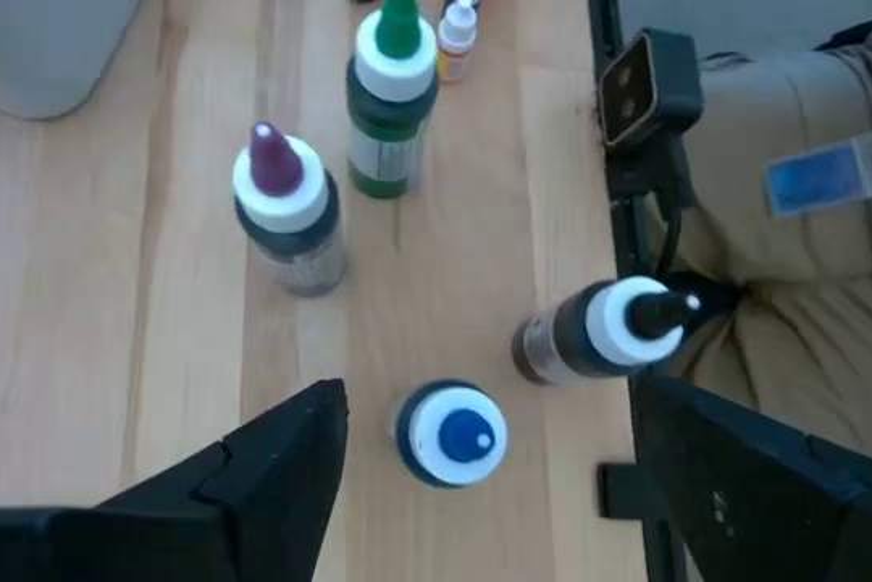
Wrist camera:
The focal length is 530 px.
Which way must you shift to be aligned with the white cap located at (394, 78): left or right?
left
Seen from my wrist camera, is the white cap located at (394, 78) above or below my line, and how far?
6.5cm up
Question for the scene: gripper goes 4.8cm ahead in its facing direction — is the white cap located at (394, 78) still beyond it? (yes/no)
yes
